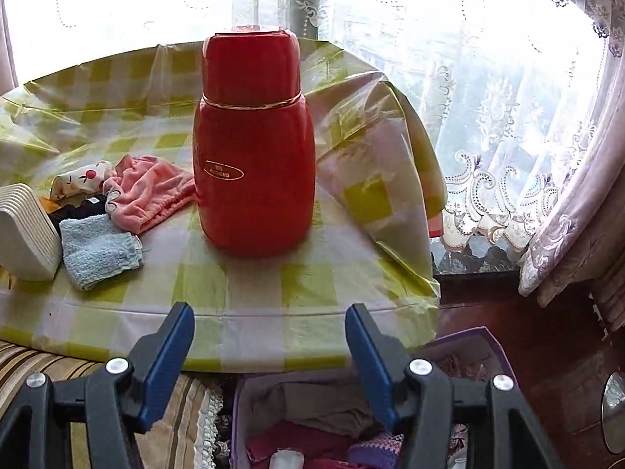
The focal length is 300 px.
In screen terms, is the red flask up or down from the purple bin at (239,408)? Up.
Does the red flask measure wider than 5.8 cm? Yes.
